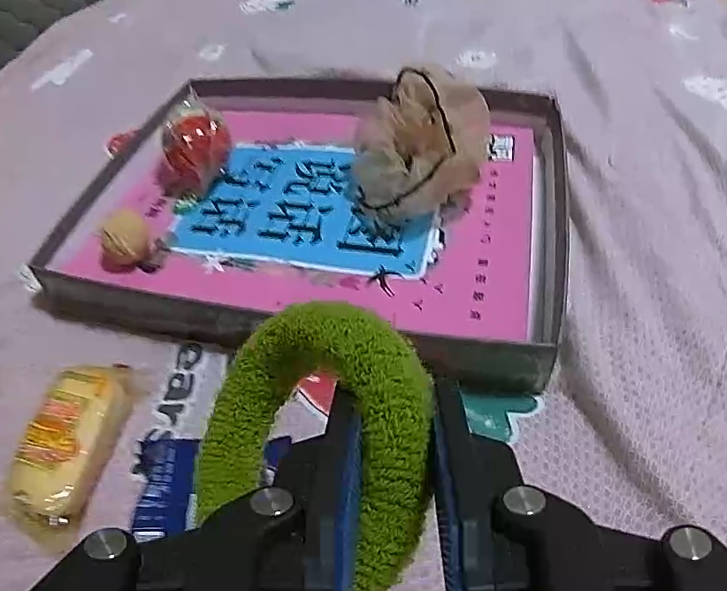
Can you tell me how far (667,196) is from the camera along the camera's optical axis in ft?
1.045

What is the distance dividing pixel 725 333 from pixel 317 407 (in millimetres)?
214

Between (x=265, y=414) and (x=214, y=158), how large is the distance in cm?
25.0

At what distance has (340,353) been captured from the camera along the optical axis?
12.0 centimetres

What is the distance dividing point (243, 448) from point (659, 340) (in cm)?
21.1

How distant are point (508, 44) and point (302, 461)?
1.584 ft

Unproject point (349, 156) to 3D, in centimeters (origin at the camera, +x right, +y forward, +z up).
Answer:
(-1.0, 37.5, 9.8)

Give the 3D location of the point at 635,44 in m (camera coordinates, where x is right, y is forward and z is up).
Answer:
(0.280, 0.467, 0.257)

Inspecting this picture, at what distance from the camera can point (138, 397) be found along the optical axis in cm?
25.9

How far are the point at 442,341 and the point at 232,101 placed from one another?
0.308 m

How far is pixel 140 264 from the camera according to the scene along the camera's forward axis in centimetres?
32.2

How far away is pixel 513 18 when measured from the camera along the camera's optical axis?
0.517 meters

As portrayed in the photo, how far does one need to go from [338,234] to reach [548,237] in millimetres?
124

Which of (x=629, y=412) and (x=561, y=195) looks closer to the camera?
(x=629, y=412)

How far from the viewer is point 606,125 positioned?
373 millimetres

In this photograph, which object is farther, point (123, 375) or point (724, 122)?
point (724, 122)

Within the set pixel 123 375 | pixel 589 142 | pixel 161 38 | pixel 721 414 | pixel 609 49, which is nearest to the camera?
pixel 721 414

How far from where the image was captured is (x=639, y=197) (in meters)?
0.320

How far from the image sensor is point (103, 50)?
565mm

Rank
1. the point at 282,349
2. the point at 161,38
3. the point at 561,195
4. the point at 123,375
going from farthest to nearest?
1. the point at 161,38
2. the point at 561,195
3. the point at 123,375
4. the point at 282,349

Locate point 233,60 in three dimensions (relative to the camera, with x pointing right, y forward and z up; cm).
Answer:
(-13.3, 49.5, 23.1)

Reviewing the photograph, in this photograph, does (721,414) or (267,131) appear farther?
(267,131)

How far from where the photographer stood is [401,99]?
33.6cm
